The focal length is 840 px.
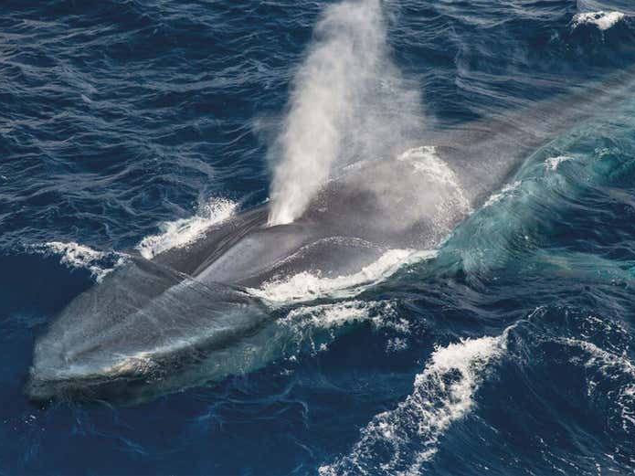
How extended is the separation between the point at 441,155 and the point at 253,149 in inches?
363

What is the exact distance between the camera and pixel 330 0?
5487cm

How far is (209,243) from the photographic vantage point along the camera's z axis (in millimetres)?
30180

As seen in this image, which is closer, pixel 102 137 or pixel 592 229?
pixel 592 229

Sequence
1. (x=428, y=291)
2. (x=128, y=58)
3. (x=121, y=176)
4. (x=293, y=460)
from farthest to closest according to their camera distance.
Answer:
1. (x=128, y=58)
2. (x=121, y=176)
3. (x=428, y=291)
4. (x=293, y=460)

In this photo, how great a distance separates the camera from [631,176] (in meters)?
37.6

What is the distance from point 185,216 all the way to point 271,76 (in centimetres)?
1498

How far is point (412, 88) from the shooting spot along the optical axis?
45.8 m

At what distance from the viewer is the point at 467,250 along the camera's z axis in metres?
32.0

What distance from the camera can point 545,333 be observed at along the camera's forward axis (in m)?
27.7

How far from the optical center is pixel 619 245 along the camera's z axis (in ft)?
108

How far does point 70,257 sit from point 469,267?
14905mm

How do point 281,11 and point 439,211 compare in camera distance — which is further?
point 281,11

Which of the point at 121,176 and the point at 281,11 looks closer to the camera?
the point at 121,176

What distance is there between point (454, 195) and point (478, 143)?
464cm

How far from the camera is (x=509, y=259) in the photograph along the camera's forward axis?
105 feet

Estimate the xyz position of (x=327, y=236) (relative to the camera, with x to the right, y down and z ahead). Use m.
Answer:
(0.37, -0.07, 30.53)

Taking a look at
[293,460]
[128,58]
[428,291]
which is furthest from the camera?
[128,58]

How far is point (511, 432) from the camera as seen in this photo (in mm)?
24279

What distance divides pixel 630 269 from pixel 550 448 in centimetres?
1032

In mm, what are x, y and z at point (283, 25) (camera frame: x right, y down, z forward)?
(-2104, -13251, 52045)

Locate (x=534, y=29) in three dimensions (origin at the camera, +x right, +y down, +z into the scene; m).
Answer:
(13.32, -12.76, 51.14)

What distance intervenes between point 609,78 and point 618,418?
2686 cm
